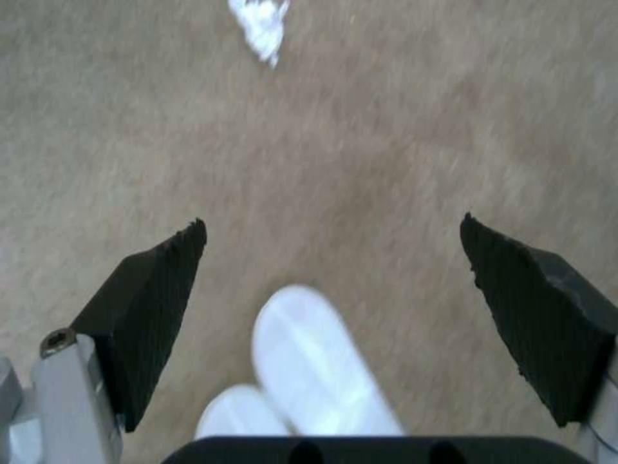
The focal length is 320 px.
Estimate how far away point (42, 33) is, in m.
0.37
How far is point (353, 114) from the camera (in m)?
0.44
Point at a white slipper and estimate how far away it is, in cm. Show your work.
Location: (312, 371)
Opposite edges: (271, 400), (358, 352)
Span in the image = √((358 - 271)² + (400 - 352)²) = 99 px
Physical span ≈ 11.8 cm
Distance from the camera = focal length · physical span / span in the image = 320 · 11.8 / 99 = 38.1 cm
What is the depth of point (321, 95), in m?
0.43
